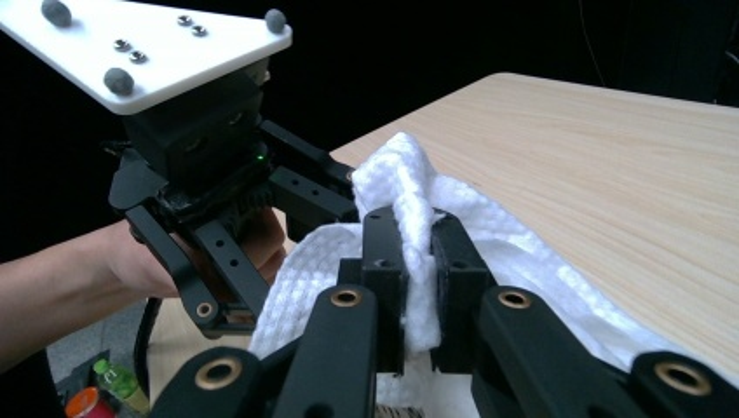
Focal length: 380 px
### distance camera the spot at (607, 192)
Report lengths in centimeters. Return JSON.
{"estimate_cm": 33.4}

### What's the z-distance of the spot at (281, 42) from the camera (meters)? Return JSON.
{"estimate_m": 0.122}

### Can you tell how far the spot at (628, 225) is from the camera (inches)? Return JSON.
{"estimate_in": 11.7}

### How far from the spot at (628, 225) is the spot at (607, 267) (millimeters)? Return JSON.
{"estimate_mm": 52}

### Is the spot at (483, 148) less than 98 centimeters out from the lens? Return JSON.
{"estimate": true}

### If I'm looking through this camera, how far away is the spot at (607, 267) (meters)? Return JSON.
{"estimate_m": 0.272}

